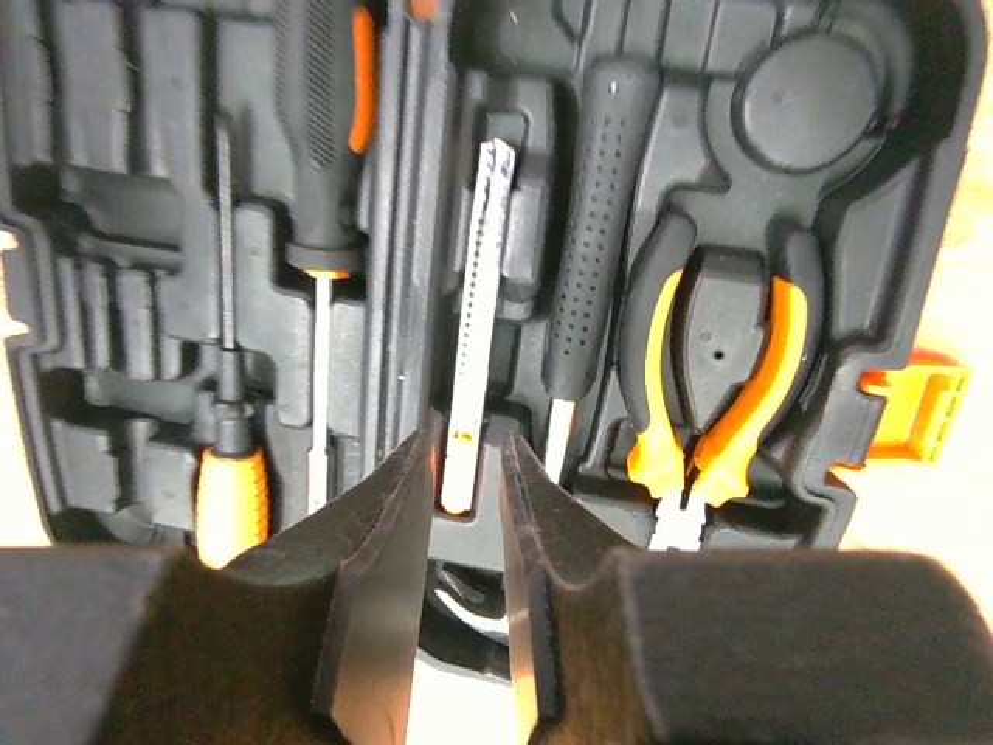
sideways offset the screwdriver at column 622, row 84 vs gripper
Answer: Right 0.044m.
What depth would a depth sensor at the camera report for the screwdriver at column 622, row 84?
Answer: Around 0.173m.
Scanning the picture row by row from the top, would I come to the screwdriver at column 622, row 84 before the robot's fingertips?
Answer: Yes.
